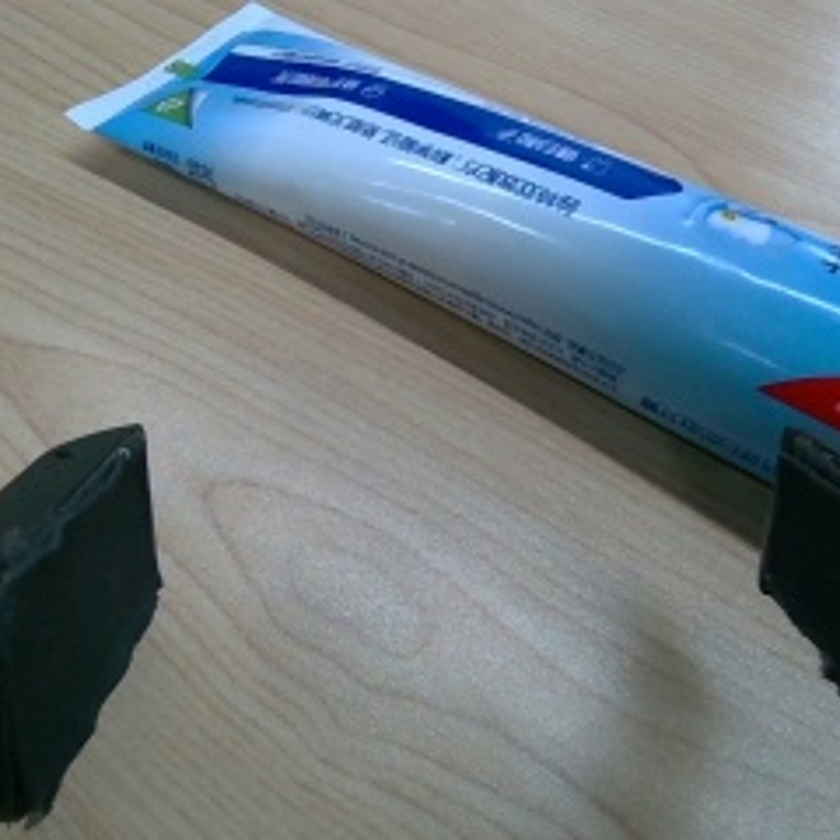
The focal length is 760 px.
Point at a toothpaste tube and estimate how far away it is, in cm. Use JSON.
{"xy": [719, 316], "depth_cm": 11.4}
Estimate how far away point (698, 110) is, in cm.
18.5
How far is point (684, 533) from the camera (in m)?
0.127
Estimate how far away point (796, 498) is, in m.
0.085
